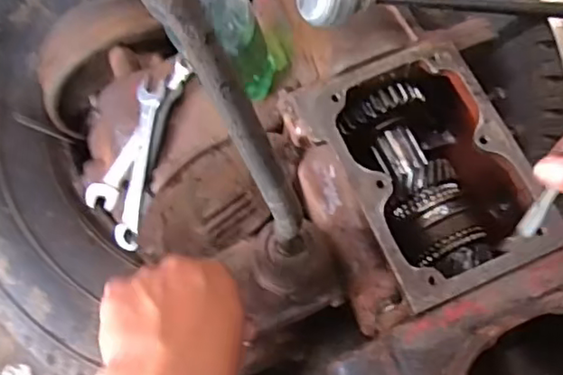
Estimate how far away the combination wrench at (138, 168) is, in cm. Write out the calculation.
Opposite edges: (153, 90), (127, 251)
Physical size parallel to the image plane ~ 15.1 cm
Size in the image = sqrt((153 - 127)**2 + (251 - 90)**2) = 163 px
Focal length ~ 610 px
Depth = focal length * physical size / size in the image = 610 * 15.1 / 163 = 56.5 cm
